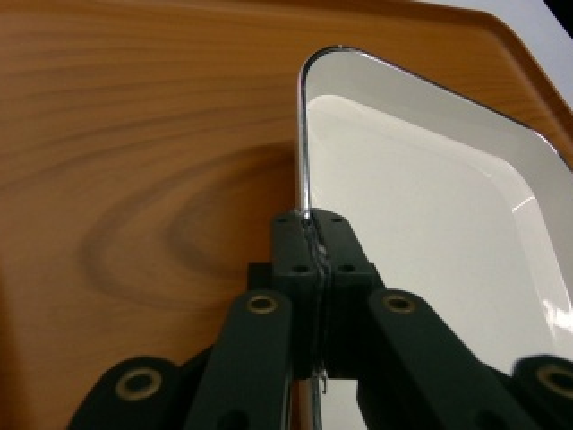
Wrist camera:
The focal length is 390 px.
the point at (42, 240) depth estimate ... 11 centimetres.
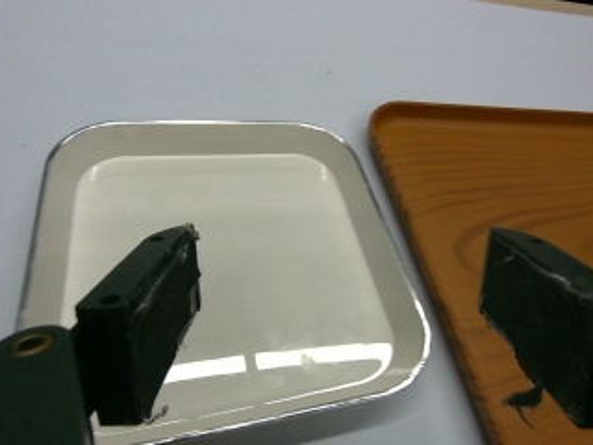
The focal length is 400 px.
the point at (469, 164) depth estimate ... 26 centimetres.
